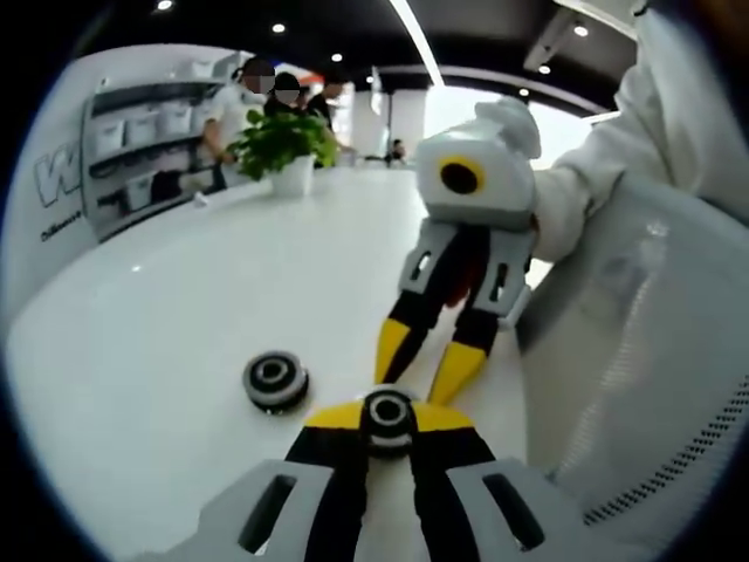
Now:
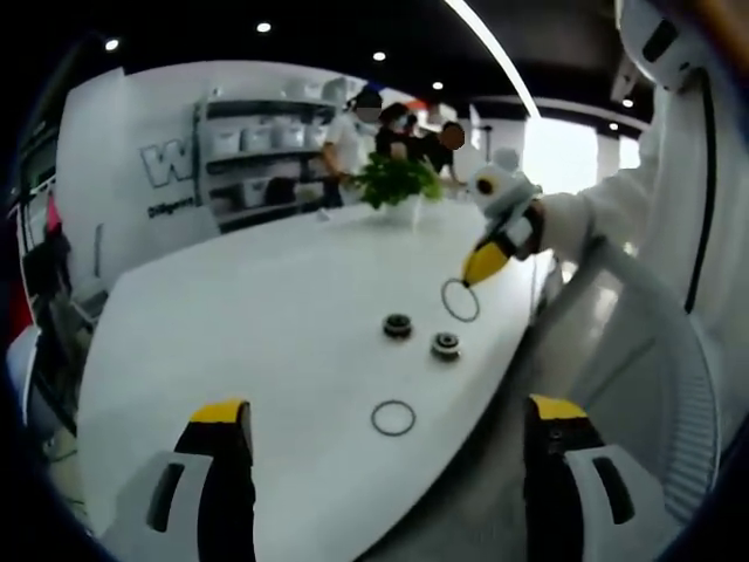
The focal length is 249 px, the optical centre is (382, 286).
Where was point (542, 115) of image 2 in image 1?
[447, 83]
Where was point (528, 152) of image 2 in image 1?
[429, 117]
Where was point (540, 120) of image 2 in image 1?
[443, 87]
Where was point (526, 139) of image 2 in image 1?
[426, 106]
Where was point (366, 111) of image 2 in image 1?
[254, 80]
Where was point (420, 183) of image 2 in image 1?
[309, 140]
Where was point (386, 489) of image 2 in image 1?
out of view
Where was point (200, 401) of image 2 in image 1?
out of view
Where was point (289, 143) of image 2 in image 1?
[174, 129]
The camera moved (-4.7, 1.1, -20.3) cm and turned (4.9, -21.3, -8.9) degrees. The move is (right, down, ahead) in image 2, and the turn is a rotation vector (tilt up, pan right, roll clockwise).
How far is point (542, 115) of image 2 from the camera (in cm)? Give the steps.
In image 1: (447, 83)
Lens distortion: too large to triangulate
Depth by eye ≈ 332.6 cm
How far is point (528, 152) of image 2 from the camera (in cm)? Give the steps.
In image 1: (429, 117)
Lens distortion: too large to triangulate
Depth by eye ≈ 391.8 cm
